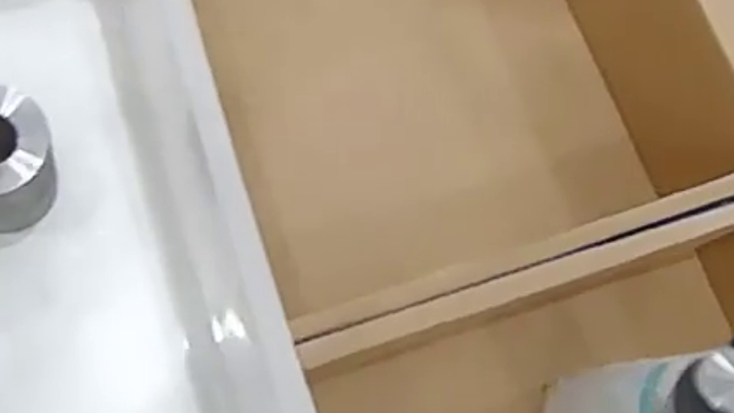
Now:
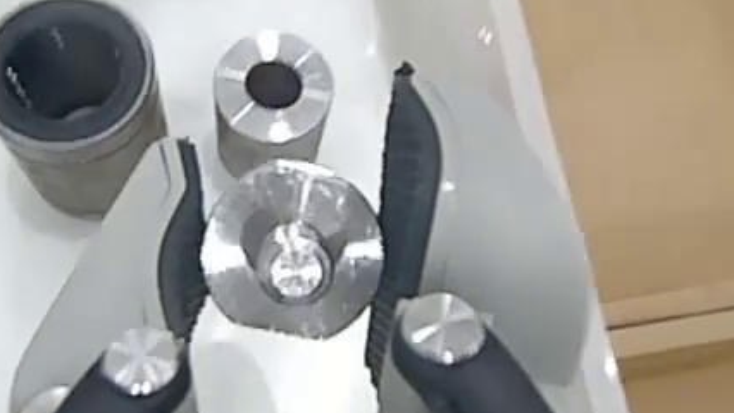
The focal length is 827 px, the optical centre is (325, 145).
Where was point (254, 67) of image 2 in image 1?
out of view
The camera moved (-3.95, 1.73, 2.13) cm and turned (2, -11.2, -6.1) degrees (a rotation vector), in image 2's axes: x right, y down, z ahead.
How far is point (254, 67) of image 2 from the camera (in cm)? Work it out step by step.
In image 1: out of view, so can't triangulate
Estimated depth: about 26.3 cm
